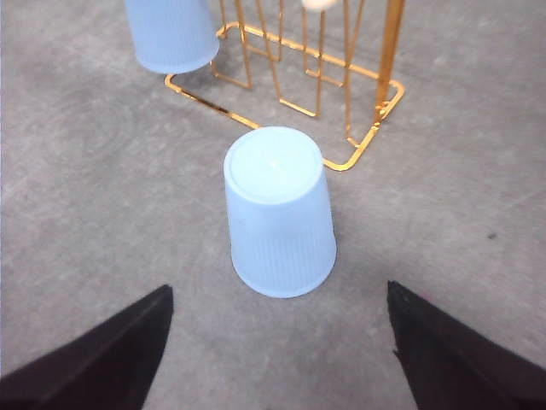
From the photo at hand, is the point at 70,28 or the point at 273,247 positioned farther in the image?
the point at 70,28

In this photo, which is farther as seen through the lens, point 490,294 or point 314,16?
point 314,16

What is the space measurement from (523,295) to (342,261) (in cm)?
12.9

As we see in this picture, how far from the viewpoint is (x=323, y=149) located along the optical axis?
0.359 metres

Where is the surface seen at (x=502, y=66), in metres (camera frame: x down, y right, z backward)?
(-0.143, 0.230, -0.402)

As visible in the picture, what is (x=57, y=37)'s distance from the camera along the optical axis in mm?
477

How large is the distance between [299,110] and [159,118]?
142 mm

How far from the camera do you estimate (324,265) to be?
0.279 meters

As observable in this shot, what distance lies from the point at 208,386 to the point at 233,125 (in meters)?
0.234

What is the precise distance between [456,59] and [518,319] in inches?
10.81

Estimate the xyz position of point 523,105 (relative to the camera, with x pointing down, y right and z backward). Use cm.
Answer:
(-9.4, 23.3, -37.2)

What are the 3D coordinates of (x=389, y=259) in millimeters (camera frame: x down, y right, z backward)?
(43, 84, -297)

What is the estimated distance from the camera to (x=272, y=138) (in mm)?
228

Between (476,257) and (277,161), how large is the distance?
179 mm

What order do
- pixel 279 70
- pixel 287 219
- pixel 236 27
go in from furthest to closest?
pixel 236 27, pixel 279 70, pixel 287 219

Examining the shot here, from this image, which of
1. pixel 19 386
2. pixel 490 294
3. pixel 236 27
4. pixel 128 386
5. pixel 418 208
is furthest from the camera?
pixel 236 27

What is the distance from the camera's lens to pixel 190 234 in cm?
31.9

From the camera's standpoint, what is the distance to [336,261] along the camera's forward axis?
0.298 m

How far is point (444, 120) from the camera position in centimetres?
36.7

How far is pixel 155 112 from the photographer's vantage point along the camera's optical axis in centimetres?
39.7

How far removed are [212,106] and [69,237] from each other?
0.182 m

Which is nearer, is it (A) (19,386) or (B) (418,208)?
(A) (19,386)

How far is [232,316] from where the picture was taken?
0.920 ft
